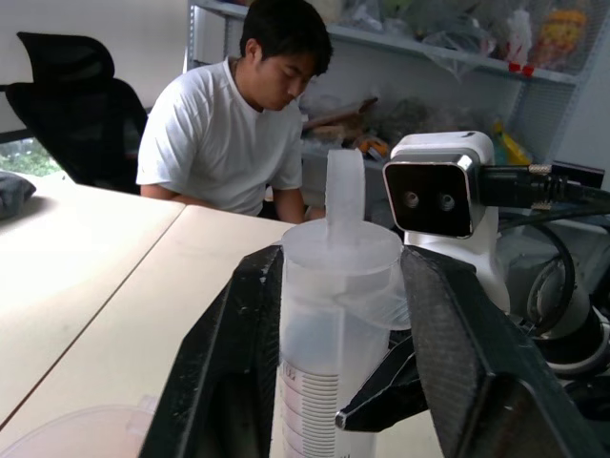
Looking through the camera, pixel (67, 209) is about 0.576m away.
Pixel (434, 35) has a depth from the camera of 1.336m.
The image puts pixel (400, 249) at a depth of 0.120m.
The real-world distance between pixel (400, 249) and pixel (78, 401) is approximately 0.312m.
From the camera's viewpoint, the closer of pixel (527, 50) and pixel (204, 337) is pixel (204, 337).
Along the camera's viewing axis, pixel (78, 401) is 0.304m out.
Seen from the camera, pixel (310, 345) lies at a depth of 0.117m.
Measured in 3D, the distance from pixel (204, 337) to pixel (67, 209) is 0.619m.
